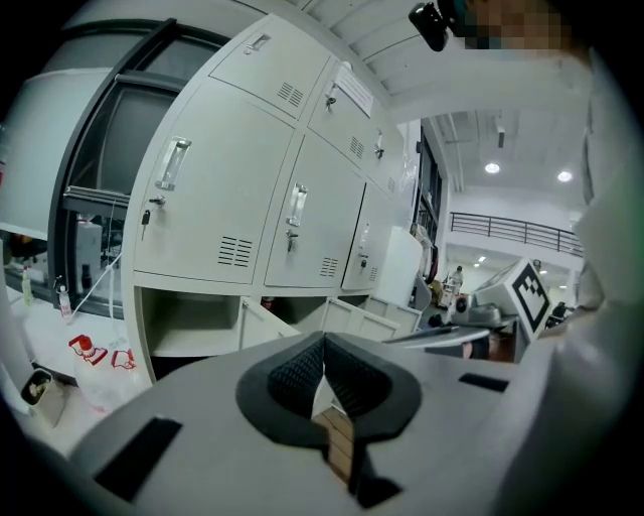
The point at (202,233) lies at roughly 25.8 cm from the camera.
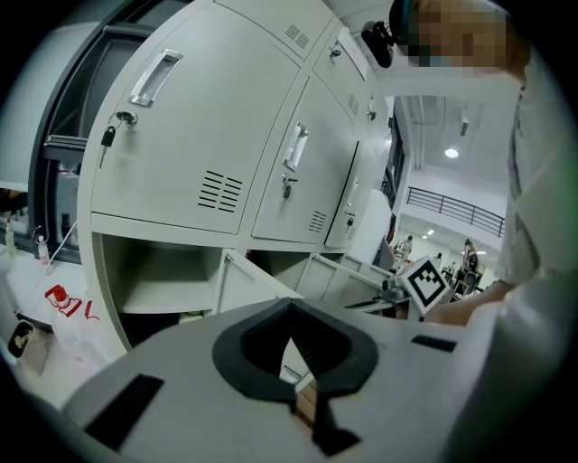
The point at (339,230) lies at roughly 48.5 cm from the camera.
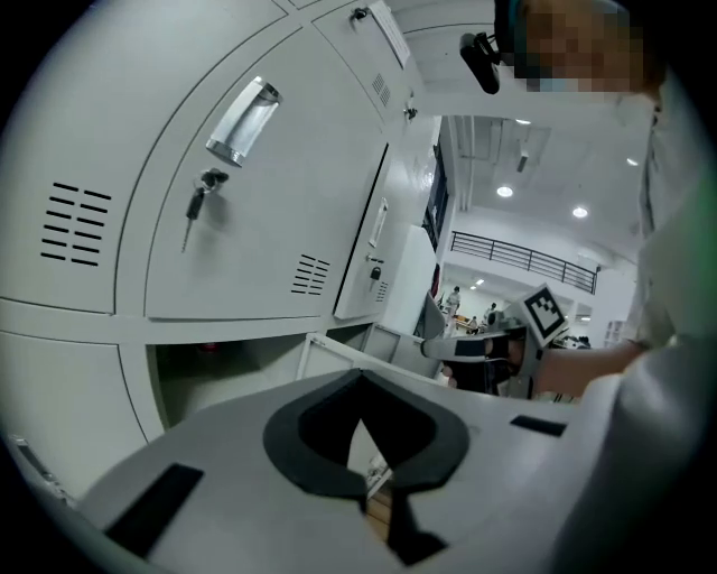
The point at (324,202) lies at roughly 23.4 cm from the camera.
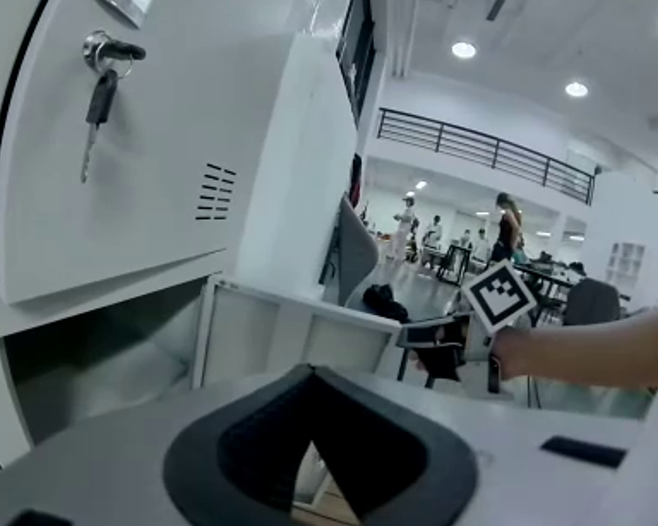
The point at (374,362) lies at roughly 34.9 cm from the camera.
